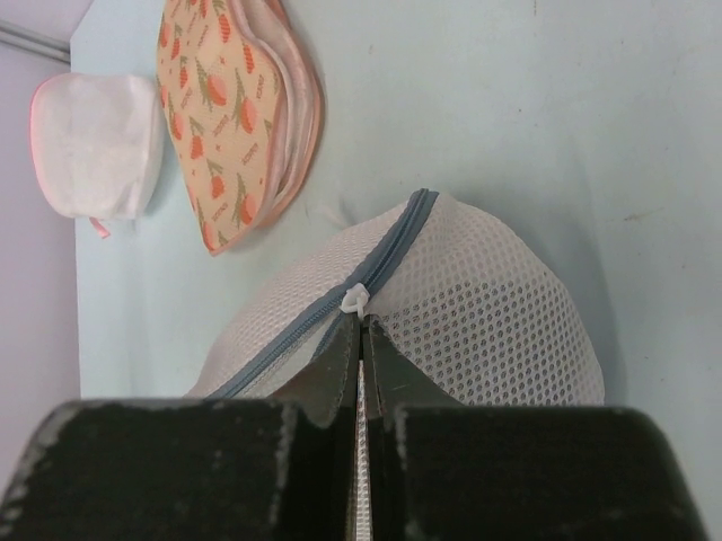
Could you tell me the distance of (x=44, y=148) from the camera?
472mm

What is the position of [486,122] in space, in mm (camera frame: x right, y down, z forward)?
(71, -89, 258)

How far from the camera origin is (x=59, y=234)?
783mm

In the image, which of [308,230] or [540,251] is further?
[308,230]

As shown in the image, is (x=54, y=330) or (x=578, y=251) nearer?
(x=578, y=251)

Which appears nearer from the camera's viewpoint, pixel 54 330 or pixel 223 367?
pixel 223 367

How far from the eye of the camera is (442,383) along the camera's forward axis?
0.537 feet

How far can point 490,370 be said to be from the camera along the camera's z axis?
0.171 metres

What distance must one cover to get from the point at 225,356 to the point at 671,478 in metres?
0.170

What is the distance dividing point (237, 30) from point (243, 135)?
0.083m

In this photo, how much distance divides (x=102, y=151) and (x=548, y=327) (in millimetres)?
499

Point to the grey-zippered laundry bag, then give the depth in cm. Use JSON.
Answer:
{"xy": [496, 316], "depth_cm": 17.5}

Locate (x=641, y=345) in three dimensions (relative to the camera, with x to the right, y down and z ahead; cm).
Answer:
(12.9, 3.4, 20.4)

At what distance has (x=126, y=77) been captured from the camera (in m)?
0.516

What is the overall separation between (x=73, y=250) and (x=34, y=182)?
0.436 feet

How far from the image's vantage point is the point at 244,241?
42.2cm

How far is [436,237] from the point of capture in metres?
0.177

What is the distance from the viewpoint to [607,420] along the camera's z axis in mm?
33
